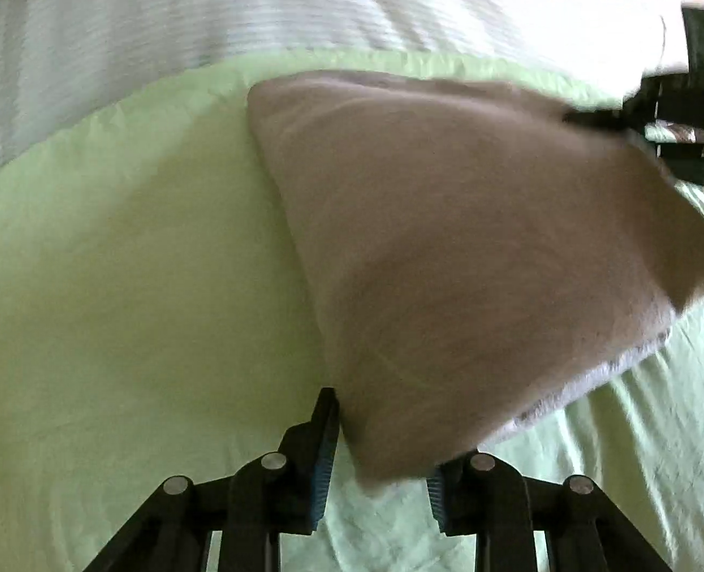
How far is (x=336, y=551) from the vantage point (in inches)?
4.27

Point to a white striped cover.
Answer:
(302, 11)

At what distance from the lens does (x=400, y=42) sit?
0.350 metres

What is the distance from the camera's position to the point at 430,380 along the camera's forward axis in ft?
0.312

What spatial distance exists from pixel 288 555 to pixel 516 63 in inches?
23.53

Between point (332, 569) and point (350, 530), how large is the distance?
0.020 meters

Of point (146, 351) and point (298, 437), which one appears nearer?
point (298, 437)

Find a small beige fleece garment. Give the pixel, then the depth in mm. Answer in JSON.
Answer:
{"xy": [469, 253], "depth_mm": 109}

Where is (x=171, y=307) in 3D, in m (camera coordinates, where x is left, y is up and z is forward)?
(0.102, -0.010, 0.169)

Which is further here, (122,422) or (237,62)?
(237,62)

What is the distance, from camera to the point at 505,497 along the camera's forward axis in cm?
5.7

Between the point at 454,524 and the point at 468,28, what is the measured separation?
0.542m

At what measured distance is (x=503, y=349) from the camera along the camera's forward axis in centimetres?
9.5

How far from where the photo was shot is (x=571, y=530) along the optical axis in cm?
4.4

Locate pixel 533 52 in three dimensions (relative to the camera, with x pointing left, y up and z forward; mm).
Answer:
(-283, 394, 387)

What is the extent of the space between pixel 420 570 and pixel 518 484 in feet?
0.290

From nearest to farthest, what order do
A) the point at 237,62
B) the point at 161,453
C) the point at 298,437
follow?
the point at 298,437 → the point at 161,453 → the point at 237,62

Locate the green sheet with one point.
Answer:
(114, 302)

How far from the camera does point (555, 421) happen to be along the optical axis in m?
0.149

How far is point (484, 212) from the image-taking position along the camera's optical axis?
11.5 centimetres
